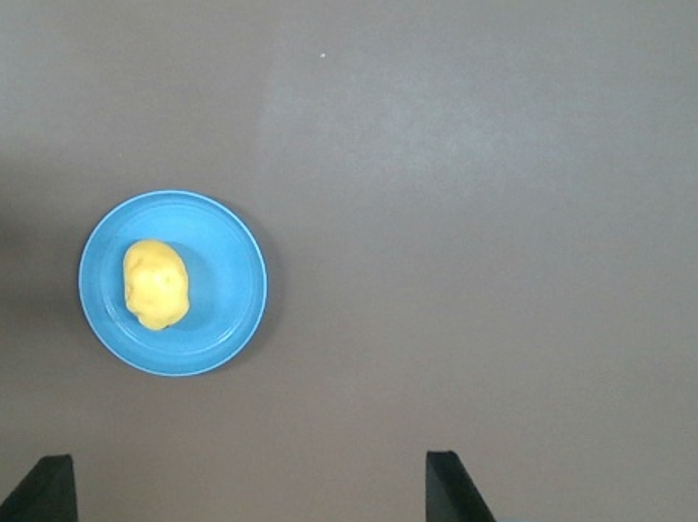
**The plate near (233, 293) is how far from the potato near (159, 285)? Roughly is fine. Reply in plain English.**
The distance is about 3 inches.

